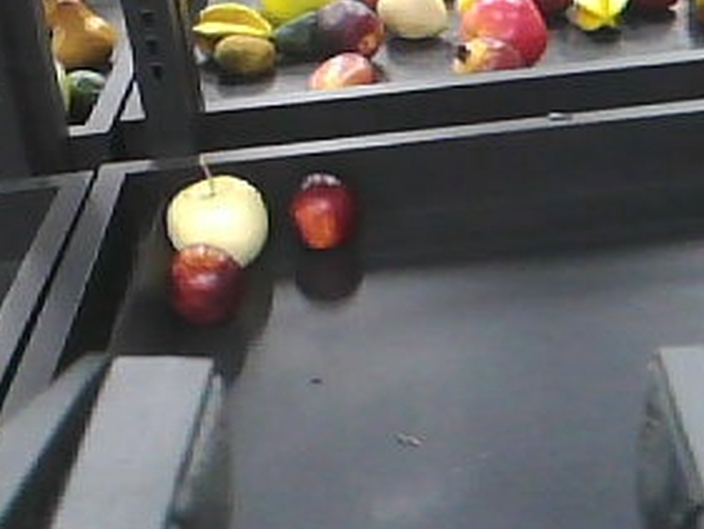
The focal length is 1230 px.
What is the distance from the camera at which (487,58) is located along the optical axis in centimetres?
124.6

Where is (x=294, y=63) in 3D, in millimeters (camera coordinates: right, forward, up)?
(-69, 1470, 239)

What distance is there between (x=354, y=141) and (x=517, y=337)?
27.3cm

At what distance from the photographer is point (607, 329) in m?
0.914

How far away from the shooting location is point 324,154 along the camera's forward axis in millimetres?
1090

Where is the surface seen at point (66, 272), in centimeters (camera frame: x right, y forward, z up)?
(-20.9, 93.8, -0.4)

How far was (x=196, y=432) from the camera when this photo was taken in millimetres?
111

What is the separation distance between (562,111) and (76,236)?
0.483 m

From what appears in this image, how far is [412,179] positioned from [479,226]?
0.251ft

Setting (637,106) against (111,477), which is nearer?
(111,477)

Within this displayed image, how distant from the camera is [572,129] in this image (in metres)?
1.086

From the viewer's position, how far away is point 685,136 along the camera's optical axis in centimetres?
109.2

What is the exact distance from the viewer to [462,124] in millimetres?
1194

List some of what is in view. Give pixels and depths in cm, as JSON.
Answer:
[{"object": "pale apple", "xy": [219, 221], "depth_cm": 101.2}, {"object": "black tabletop", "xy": [469, 302], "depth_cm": 96.9}]

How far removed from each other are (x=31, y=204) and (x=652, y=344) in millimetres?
548

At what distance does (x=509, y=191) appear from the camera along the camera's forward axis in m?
1.110

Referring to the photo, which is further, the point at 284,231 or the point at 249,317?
the point at 284,231

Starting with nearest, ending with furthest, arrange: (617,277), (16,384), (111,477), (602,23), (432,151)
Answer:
(111,477) → (16,384) → (617,277) → (432,151) → (602,23)
